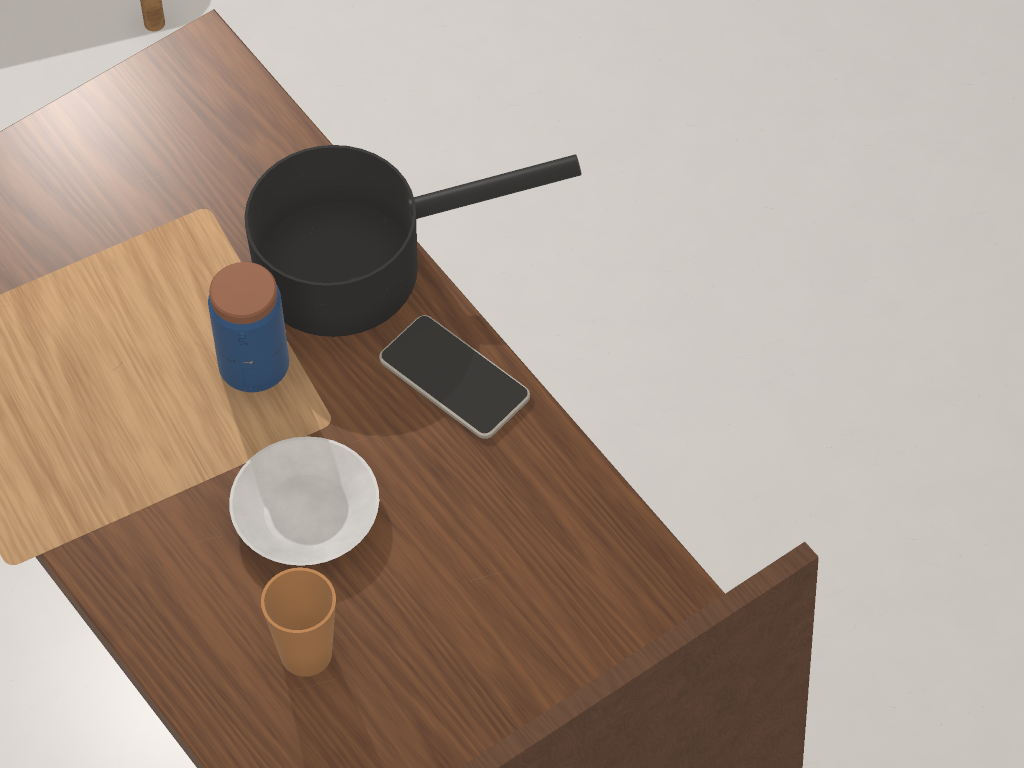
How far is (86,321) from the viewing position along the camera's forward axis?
3.99 meters

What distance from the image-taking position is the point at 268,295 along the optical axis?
3.83 m

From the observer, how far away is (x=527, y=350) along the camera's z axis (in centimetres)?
498.0

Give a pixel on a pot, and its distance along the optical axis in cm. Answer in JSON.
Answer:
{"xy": [355, 231], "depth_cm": 403.2}

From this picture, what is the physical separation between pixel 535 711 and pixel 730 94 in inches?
64.03

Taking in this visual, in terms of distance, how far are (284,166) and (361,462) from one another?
32.6 centimetres

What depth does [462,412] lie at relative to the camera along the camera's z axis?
3907 millimetres

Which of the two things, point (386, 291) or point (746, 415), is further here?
point (746, 415)

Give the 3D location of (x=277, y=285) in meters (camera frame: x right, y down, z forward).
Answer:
(-0.231, -0.097, 3.921)

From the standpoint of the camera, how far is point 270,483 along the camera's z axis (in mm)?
3870

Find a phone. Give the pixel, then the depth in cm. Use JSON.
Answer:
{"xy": [454, 376], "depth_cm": 393.0}

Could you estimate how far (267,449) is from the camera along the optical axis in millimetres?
3873

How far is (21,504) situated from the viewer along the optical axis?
3.87 m

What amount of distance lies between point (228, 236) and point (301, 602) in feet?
1.54

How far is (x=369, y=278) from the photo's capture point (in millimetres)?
3895

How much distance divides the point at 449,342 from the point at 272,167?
24.9 centimetres

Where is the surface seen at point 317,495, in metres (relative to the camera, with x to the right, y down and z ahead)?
(-0.189, 0.108, 3.865)

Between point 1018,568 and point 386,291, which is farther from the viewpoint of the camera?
point 1018,568
